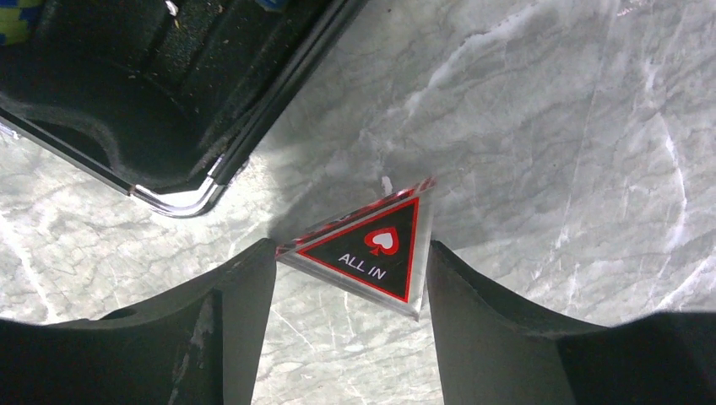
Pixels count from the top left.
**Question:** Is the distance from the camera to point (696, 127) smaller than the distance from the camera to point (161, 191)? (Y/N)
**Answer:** N

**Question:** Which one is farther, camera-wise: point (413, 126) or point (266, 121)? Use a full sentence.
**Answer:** Between point (413, 126) and point (266, 121), the more distant from the lens is point (413, 126).

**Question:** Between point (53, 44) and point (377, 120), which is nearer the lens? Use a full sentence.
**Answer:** Between point (53, 44) and point (377, 120), the nearer to the camera turns out to be point (53, 44).

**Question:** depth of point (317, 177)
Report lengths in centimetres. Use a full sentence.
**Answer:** Point (317, 177) appears at a camera distance of 13.6 centimetres.

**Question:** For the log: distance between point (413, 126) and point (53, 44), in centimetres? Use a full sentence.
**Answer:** The estimated distance from point (53, 44) to point (413, 126) is 10.0 centimetres.

